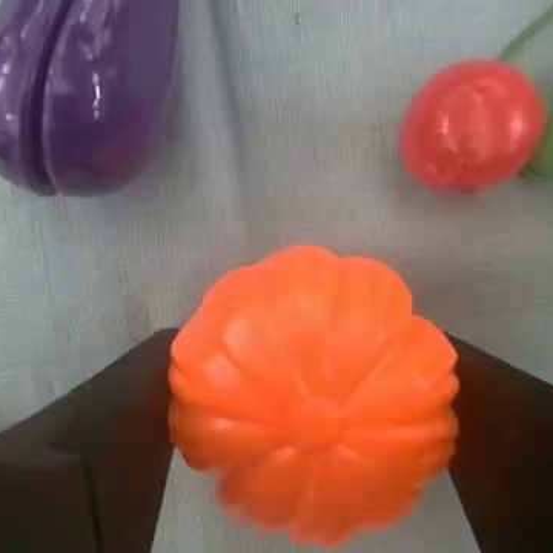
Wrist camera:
Question: How wide is the orange pumpkin, for grasping purposes? I need it in cm. No need to be exact. Spell it out.
Answer: four centimetres

